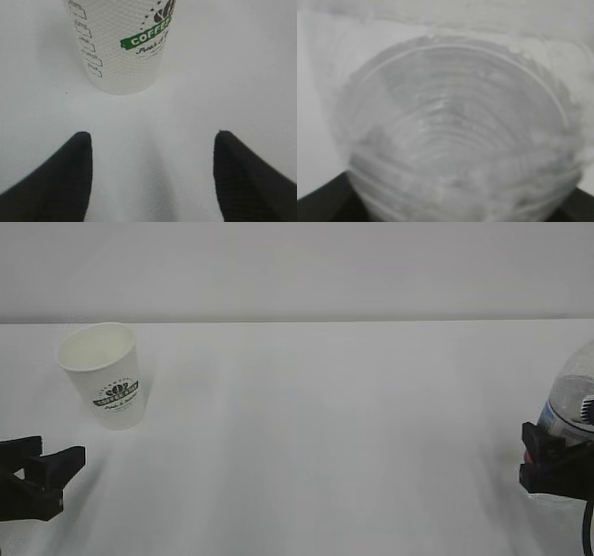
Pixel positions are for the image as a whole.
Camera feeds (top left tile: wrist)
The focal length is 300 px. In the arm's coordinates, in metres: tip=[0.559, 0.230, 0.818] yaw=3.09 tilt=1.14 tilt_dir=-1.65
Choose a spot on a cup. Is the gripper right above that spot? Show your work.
Cup: at (118, 11)
Where the gripper would land: (144, 215)
Gap right in the picture ≈ -0.019 m
Gap up in the picture ≈ 0.069 m
Picture right, in the arm's axes = (cos(yaw), sin(yaw)) = (cos(3.09), sin(3.09)) = (-0.999, 0.052)
Picture up, in the arm's axes = (-sin(yaw), cos(yaw)) = (-0.052, -0.999)
Move = gap right × picture right + gap up × picture up = -0.019 × (-0.999, 0.052) + 0.069 × (-0.052, -0.999) = (0.015, -0.070) m
Target = tip + move = (0.559, 0.230) + (0.015, -0.070) = (0.574, 0.160) m
Length of the move = √(0.015² + (-0.070)²) = 0.072 m
Lined up (within 0.02 m)? 0.072 ≥ 0.02, so no
